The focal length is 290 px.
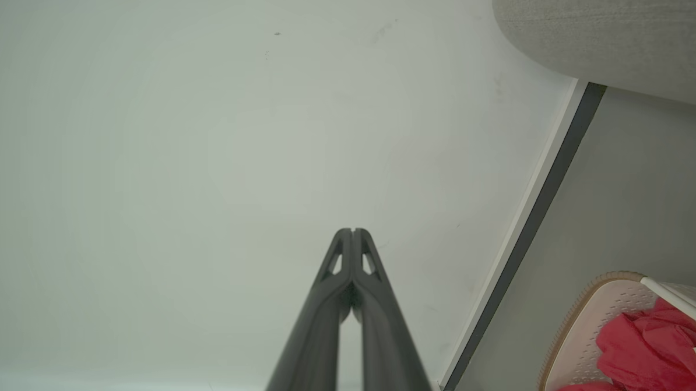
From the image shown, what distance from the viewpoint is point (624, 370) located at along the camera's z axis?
12.83 inches

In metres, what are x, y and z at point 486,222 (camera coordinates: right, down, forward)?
(0.297, 0.060, 0.605)

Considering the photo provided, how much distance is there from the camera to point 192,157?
1.692ft

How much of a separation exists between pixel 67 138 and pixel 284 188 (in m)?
0.38

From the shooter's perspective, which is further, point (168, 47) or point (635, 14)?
point (168, 47)

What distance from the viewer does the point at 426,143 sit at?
52.1cm

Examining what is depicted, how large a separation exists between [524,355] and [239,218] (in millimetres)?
689

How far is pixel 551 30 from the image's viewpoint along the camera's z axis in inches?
9.61

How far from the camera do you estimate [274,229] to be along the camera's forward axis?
0.60 m

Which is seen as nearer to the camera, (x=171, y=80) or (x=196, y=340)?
(x=171, y=80)

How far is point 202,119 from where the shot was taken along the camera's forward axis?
0.49m

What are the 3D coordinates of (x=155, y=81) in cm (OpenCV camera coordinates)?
(-30.7, -18.2, 45.3)

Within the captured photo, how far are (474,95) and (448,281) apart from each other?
1.402ft

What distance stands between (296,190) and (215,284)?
31.2cm

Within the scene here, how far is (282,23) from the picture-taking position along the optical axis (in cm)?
42.9

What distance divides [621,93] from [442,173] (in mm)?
316

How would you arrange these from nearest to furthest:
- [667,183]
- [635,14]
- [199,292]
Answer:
[635,14]
[667,183]
[199,292]

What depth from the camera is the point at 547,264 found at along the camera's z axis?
1.874 feet

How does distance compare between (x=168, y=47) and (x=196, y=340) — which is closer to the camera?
(x=168, y=47)

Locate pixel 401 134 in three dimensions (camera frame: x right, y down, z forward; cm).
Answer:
(9.5, -10.9, 51.3)

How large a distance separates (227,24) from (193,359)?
820 mm

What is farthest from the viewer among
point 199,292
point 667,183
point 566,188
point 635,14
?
point 199,292

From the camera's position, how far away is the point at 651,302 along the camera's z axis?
0.31 m
